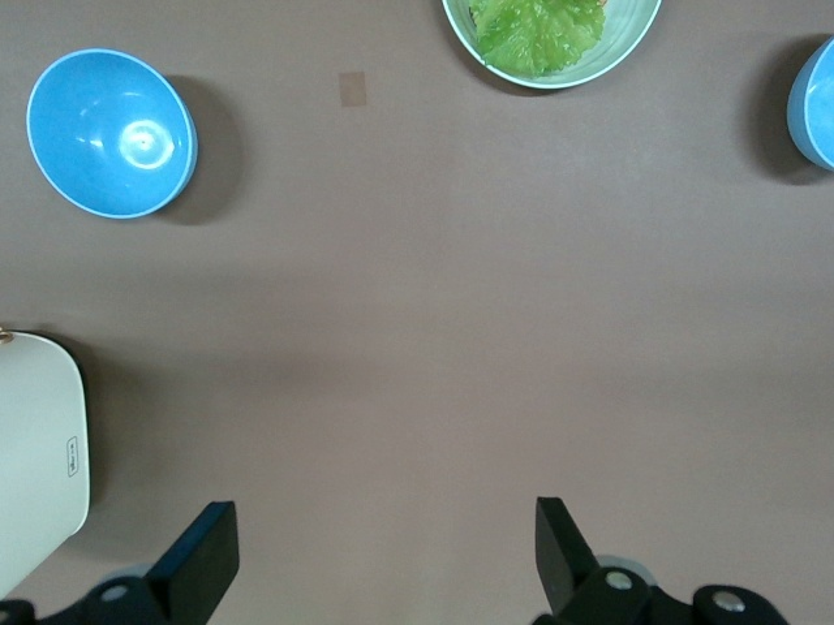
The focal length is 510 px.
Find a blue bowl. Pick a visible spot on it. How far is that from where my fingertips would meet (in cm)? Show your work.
Where the fingertips would meet: pixel (389, 508), depth ≈ 16.4 cm
Blue bowl: pixel (111, 130), depth ≈ 45.5 cm
Forward = object depth - fingertip depth = 45.5 - 16.4 = 29.1 cm
Right of the fingertips ≈ -27.1 cm
Down from the fingertips ≈ -23.3 cm
Total distance = √(forward² + right² + down²) = √(29.1² + (-27.1)² + (-23.3)²) = 46.1 cm
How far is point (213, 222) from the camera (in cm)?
49.0
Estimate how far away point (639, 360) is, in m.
0.532
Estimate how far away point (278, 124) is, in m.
0.471
